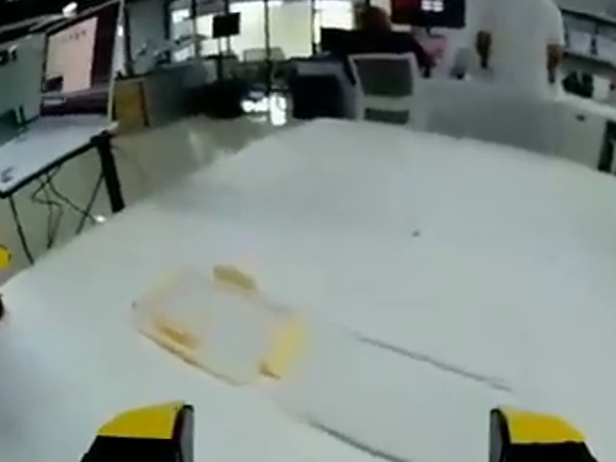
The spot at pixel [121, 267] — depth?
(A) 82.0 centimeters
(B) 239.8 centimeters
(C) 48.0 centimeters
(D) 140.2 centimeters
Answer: (C) 48.0 centimeters
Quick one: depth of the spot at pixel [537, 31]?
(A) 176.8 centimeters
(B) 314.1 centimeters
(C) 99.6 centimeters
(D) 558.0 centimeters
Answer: (A) 176.8 centimeters
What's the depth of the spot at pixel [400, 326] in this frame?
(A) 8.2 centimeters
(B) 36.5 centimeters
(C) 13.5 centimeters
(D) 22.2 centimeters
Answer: (B) 36.5 centimeters
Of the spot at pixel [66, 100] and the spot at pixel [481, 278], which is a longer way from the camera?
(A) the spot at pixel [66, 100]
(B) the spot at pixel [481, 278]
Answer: (A) the spot at pixel [66, 100]
